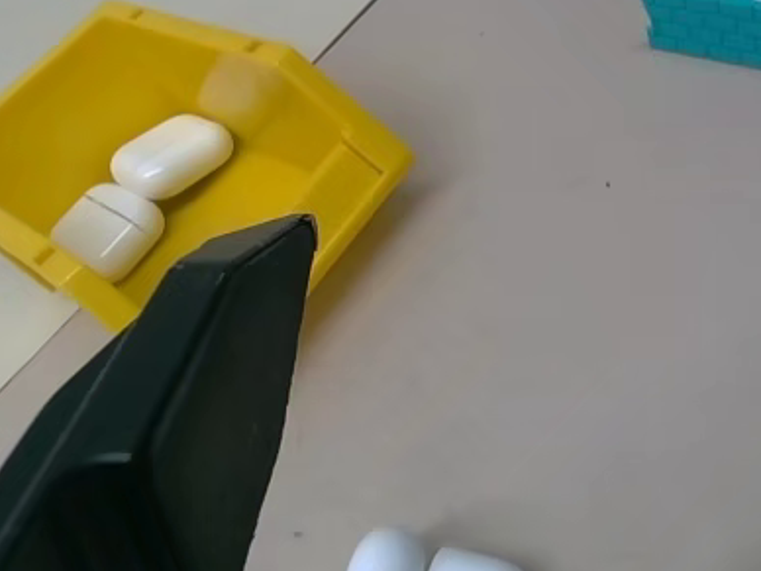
Measure the small glossy white rounded case at pixel [187, 148] for me, longest side. Answer in centimeters. 5
The small glossy white rounded case at pixel [187, 148] — depth (centimeters)? 35
